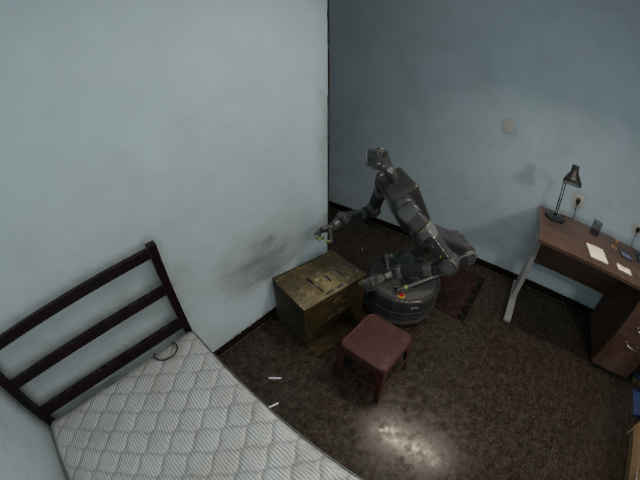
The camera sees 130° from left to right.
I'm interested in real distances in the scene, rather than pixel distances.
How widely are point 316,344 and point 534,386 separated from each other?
1.46m

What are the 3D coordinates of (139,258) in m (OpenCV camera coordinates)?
(-0.705, 0.072, 0.949)

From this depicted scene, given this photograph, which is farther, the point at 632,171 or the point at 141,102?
the point at 632,171

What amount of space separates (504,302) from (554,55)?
190.4cm

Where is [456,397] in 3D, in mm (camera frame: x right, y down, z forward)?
(773, 892, 1301)

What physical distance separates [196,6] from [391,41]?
5.729ft

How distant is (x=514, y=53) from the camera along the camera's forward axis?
4.416 ft

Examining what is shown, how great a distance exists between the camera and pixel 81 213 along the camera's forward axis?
2.463ft

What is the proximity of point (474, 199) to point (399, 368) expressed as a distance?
150.7 cm

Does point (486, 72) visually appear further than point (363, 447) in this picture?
Yes

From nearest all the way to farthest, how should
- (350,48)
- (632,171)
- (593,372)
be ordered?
1. (632,171)
2. (593,372)
3. (350,48)

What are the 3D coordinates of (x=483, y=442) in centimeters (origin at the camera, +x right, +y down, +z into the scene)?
(85.8, 106.3, 104.1)

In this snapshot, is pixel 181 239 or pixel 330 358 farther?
pixel 330 358

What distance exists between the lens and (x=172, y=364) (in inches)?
42.47

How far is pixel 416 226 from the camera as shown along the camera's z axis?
127.8 centimetres

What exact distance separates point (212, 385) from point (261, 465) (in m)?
0.40

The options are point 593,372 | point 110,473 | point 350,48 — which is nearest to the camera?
point 110,473

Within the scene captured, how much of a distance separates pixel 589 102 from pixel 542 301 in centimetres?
162.4

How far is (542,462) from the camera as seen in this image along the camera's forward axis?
32.88 inches

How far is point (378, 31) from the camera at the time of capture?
1921 mm

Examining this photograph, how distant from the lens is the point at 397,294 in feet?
5.51

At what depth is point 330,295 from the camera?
1.57m

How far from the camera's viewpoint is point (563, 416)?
3.338ft
